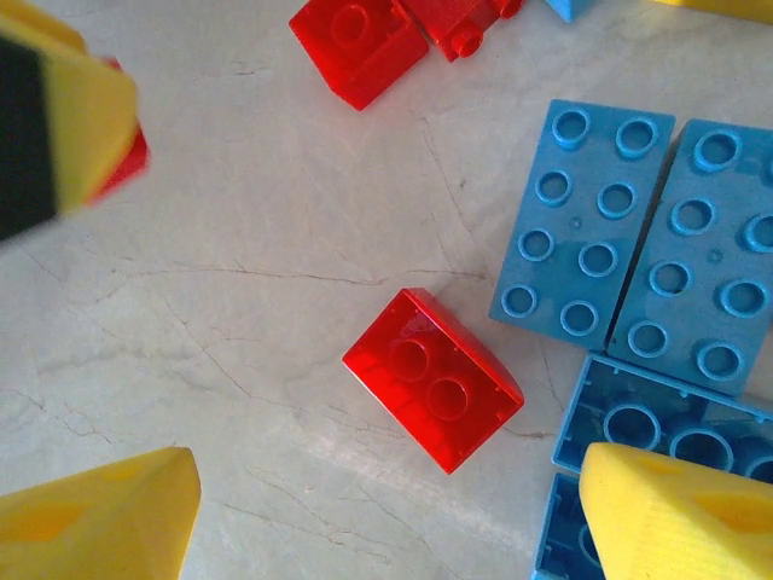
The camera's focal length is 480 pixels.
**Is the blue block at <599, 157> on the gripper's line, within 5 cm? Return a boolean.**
false

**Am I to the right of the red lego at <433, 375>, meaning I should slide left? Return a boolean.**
false

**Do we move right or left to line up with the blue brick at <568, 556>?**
right

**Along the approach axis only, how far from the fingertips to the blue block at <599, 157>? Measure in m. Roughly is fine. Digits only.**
0.06

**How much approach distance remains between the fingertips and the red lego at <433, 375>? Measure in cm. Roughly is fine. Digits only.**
5

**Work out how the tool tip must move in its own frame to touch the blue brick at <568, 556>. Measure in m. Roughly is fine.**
right by 0.05, down by 0.05, forward by 0.01

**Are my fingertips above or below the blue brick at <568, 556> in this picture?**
above

